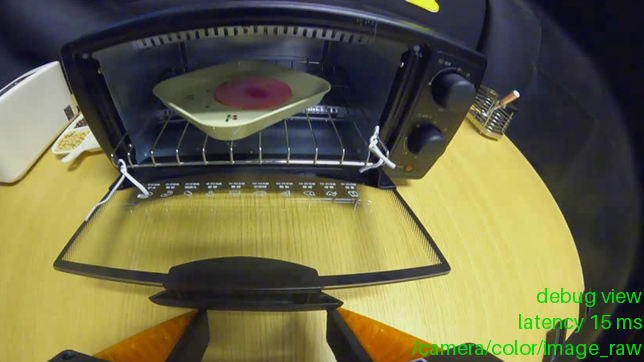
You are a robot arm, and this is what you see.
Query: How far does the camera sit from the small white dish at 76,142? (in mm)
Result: 239
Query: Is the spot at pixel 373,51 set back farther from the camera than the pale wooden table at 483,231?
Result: No.
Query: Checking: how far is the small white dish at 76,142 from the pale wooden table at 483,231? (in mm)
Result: 571
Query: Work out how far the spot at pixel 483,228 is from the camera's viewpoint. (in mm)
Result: 274
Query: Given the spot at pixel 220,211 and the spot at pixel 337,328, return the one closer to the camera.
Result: spot at pixel 337,328
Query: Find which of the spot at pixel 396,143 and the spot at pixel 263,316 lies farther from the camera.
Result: spot at pixel 396,143
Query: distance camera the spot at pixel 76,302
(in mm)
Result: 123
